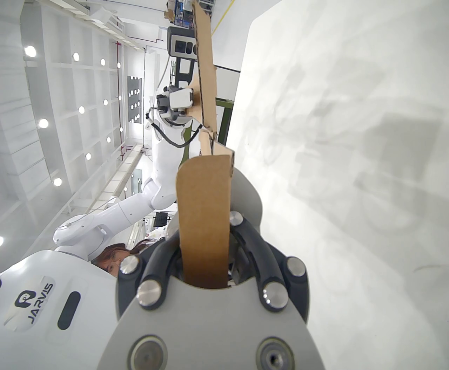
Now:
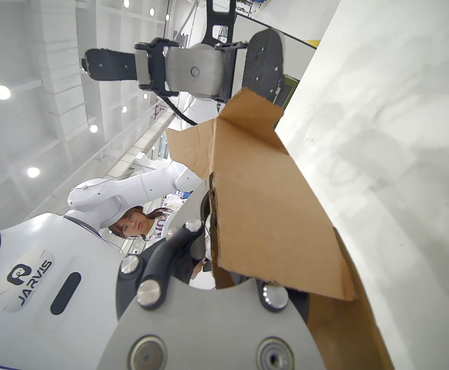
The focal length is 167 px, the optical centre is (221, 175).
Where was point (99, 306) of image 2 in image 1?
[101, 318]
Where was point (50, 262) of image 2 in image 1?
[52, 285]
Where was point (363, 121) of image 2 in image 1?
[271, 121]
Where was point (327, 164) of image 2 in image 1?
[260, 156]
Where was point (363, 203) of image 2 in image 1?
[282, 173]
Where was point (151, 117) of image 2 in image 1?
[118, 159]
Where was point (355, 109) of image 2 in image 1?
[266, 115]
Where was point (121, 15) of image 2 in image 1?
[73, 68]
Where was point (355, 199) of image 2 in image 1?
[278, 172]
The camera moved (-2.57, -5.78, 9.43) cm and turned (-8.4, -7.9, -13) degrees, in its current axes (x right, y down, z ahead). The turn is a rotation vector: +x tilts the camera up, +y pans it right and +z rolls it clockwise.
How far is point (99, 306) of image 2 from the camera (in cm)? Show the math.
In image 1: (101, 318)
Lens distortion: too large to triangulate
Depth by eye ≈ 28.0 cm
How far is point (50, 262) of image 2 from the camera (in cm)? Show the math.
In image 1: (52, 285)
Lens distortion: too large to triangulate
Depth by eye ≈ 25.6 cm
